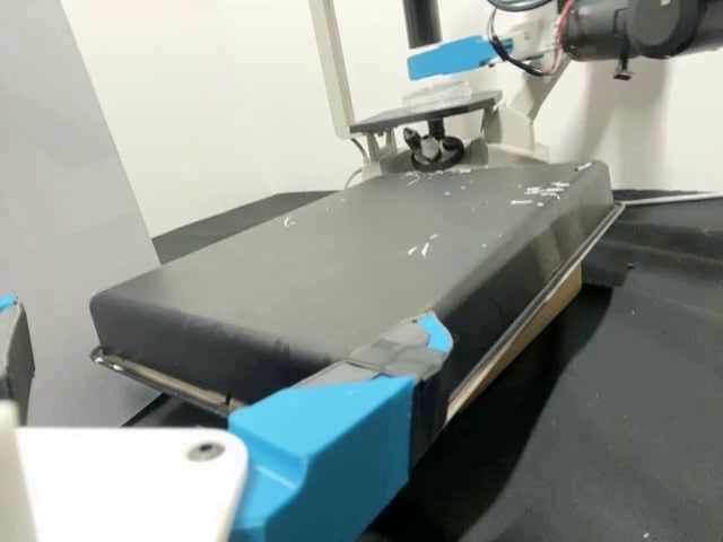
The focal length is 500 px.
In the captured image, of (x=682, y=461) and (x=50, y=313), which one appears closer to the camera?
(x=682, y=461)

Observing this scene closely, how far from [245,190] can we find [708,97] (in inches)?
37.04

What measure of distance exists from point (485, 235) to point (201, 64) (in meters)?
1.019

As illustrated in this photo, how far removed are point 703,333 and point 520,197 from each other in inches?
6.26

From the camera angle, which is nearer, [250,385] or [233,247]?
[250,385]

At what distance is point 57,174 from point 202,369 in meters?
0.194

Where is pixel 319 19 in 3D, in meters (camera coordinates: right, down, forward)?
(-0.052, -0.334, 0.673)

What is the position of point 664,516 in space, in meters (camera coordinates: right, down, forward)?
(0.142, 0.114, 0.239)

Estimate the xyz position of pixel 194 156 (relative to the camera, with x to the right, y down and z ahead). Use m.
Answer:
(-0.369, -0.263, 1.143)

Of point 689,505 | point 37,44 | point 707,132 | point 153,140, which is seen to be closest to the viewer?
point 689,505

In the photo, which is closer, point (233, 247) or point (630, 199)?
point (233, 247)

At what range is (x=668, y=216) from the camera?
581 millimetres

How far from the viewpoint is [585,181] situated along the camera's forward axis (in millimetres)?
404

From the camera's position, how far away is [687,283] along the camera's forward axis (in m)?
0.431

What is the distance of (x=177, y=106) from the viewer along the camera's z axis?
110.1cm

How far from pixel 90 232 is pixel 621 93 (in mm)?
663

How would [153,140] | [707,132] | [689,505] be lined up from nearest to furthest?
[689,505]
[707,132]
[153,140]

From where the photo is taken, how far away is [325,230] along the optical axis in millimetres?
403

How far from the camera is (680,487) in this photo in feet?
0.825

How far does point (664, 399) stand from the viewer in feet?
1.018

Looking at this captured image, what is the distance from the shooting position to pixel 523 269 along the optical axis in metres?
0.306

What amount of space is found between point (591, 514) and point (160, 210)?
40.96 inches

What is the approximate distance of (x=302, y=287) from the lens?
296 mm
